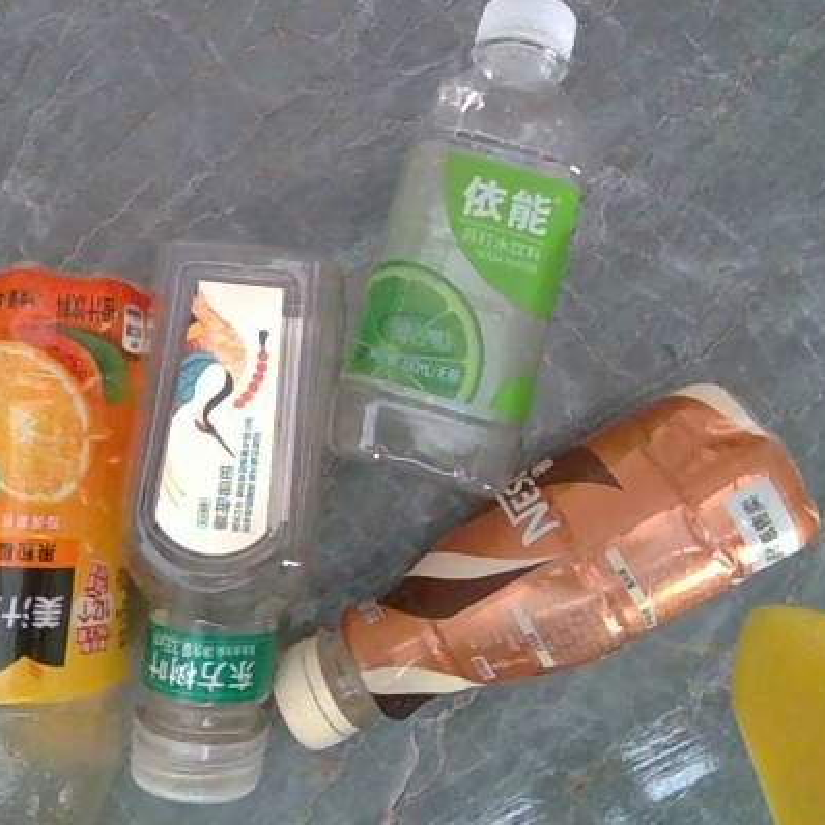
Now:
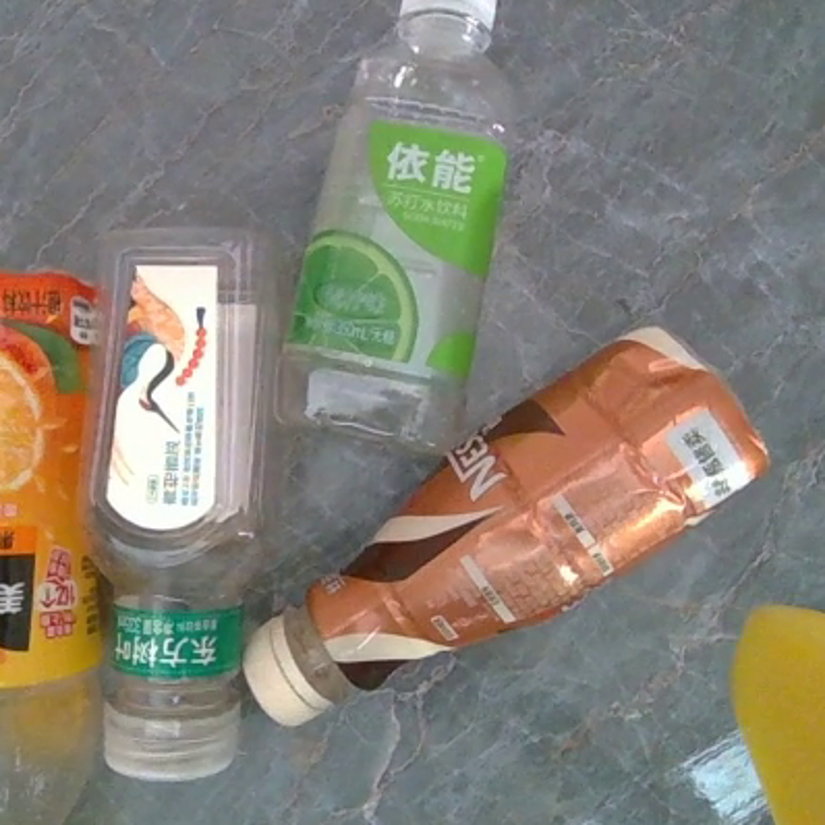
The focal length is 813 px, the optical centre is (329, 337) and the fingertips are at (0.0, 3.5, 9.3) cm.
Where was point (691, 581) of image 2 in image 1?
[713, 628]
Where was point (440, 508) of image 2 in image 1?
[490, 550]
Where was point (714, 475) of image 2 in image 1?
[767, 542]
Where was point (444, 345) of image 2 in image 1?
[507, 388]
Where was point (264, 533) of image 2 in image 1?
[307, 560]
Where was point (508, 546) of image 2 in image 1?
[556, 593]
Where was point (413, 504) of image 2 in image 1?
[457, 540]
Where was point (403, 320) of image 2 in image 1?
[469, 360]
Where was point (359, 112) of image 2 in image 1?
[437, 141]
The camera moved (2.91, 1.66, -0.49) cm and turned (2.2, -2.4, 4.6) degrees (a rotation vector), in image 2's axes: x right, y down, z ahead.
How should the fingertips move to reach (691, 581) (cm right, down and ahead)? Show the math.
Same point in image 1: (713, 628)
Lens distortion: small
Corrected for the turn = (713, 628) rotated by (-2.2, 2.4, -4.6) degrees = (786, 636)
Shift in x = 786 - 691 = 95 px
Pixels from centre = 786 - 329 = 457 px
Depth = (focal length * move right - pixels from centre * move ahead) / shift = (813 * 2.91 - 457 * (-0.49)) / 95 = (2365.83 - (-223.93)) / 95 = 2589.76 / 95 = 27.3 cm
Right of the camera: about 12.3 cm
Down from the camera: about 8.3 cm
Offset = (right, down, depth) - fingertips = (12.3, 8.3, 27.3) - (0.0, 3.5, 9.3) = (12.3, 4.8, 18.0) cm
Is that point where the fingertips would close? no
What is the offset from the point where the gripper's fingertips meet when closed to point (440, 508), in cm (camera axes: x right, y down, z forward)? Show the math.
Same point in image 1: (490, 550)
Lens distortion: small
Corrected for the turn = (490, 550) rotated by (-2.2, 2.4, -4.6) degrees = (546, 571)
Shift in x = 546 - 440 = 106 px
Pixels from centre = 546 - 329 = 217 px
Depth = (focal length * move right - pixels from centre * move ahead) / shift = (813 * 2.91 - 217 * (-0.49)) / 106 = (2365.83 - (-106.33)) / 106 = 2472.16 / 106 = 23.3 cm
Right of the camera = (x - centre x) * depth / focal length = (440 - 329) * 23.3 / 813 = 3.2 cm
Down from the camera = (y - centre y) * depth / focal length = (508 - 337) * 23.3 / 813 = 4.9 cm
Offset = (right, down, depth) - fingertips = (3.2, 4.9, 23.3) - (0.0, 3.5, 9.3) = (3.2, 1.4, 14.0) cm
Is that point where the fingertips would close? no
